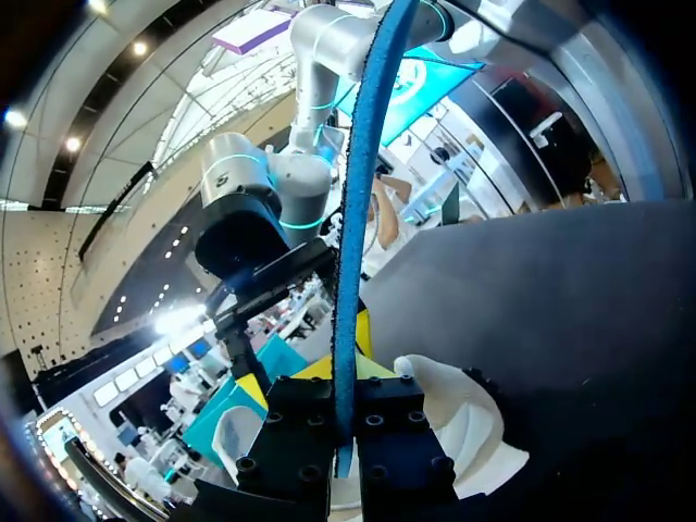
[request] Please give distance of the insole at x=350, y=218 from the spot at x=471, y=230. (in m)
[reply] 0.548 m
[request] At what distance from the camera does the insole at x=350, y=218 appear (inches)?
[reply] 2.3 in
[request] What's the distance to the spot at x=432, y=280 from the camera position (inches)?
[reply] 19.1 in
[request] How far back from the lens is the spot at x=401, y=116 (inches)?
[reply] 44.2 in
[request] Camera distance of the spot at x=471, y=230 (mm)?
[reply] 504 mm
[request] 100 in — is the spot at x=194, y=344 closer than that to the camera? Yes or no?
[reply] no
